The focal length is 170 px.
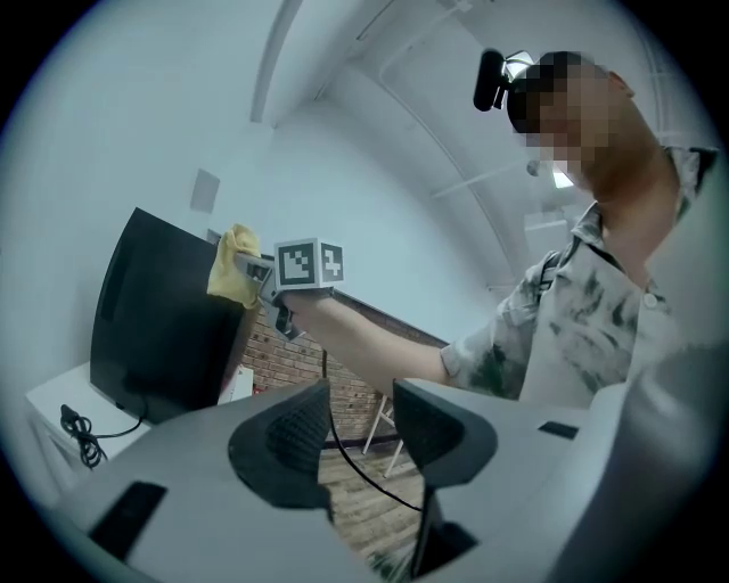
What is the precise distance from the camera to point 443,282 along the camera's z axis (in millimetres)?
2191

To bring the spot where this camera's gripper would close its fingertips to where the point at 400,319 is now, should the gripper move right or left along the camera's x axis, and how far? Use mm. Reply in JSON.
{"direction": "right", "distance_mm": 359}

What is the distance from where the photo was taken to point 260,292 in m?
0.231

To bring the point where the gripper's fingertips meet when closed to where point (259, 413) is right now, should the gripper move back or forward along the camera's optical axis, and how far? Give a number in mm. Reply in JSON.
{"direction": "back", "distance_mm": 54}

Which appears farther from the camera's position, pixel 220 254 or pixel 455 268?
pixel 455 268

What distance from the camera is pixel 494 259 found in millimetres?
2931

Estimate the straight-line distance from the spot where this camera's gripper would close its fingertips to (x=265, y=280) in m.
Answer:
0.199

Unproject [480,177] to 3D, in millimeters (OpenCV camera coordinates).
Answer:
(1396, -1344, 1617)

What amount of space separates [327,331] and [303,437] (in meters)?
0.160

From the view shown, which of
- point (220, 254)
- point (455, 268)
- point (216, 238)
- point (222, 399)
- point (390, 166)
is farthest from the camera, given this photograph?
point (455, 268)

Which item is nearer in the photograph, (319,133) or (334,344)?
(334,344)

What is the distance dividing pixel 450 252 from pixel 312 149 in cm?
215.1

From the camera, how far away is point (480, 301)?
9.661 ft

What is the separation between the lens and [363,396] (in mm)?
1558

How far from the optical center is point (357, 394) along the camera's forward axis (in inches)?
59.74

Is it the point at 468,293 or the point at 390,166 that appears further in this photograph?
the point at 468,293

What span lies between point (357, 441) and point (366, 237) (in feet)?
6.892

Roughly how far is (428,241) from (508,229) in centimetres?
163.3

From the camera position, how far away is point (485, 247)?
2.777 meters

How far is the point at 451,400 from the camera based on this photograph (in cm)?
6.9

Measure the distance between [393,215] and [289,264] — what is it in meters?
1.704

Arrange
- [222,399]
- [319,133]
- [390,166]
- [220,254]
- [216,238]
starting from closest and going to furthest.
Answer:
[220,254] → [222,399] → [216,238] → [319,133] → [390,166]

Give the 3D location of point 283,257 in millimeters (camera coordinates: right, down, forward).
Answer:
(-105, -40, 208)

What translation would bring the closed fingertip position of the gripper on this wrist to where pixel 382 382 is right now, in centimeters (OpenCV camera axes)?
(1.7, 7.6, 10.9)

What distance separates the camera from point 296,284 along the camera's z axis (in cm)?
20.8

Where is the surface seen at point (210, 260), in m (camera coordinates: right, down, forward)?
(-0.341, -0.062, 0.302)

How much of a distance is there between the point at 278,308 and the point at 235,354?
0.277 meters
